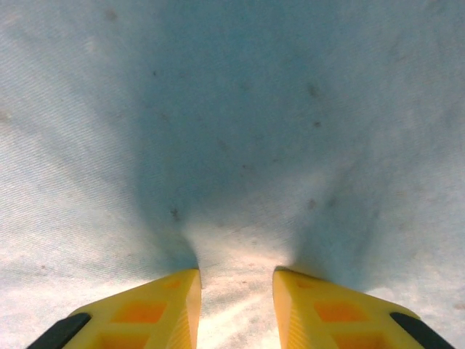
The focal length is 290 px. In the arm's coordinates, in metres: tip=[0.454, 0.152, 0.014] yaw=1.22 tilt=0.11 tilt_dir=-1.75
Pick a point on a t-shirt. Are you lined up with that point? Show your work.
T-shirt: at (232, 109)
Going straight down, the gripper lands at: (238, 280)
Offset right in the image ≈ -0.001 m
Offset up in the image ≈ 0.057 m
Image right, in the arm's axes = (cos(yaw), sin(yaw)) = (cos(1.22), sin(1.22)) = (0.344, 0.939)
Image up, in the arm's axes = (-sin(yaw), cos(yaw)) = (-0.939, 0.344)
Move = offset right · image right + offset up · image up = -0.001 · (0.344, 0.939) + 0.057 · (-0.939, 0.344) = (-0.054, 0.019) m
Target = tip + move = (0.454, 0.152) + (-0.054, 0.019) = (0.400, 0.171) m
Length of the move = √((-0.054)² + 0.019²) = 0.057 m
Lined up (within 0.02 m)? 0.057 ≥ 0.02, so no
